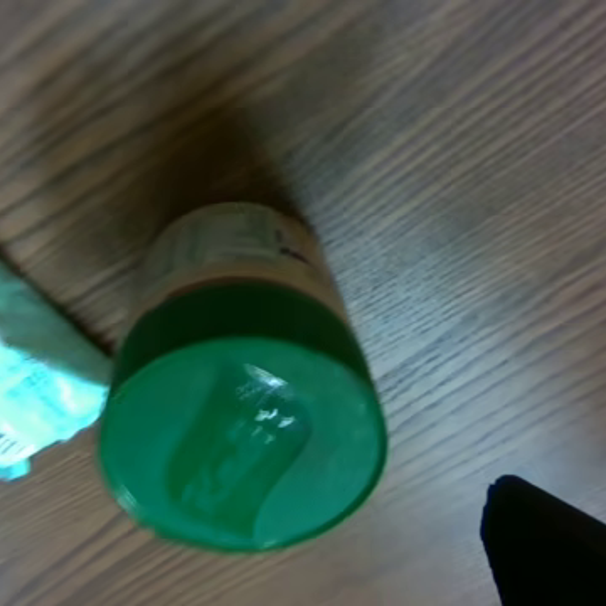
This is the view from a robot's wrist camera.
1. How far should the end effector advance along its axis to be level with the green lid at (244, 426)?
Along the tool axis, the green lid at (244, 426) sits beyond the tool tip by 1.0 inches.
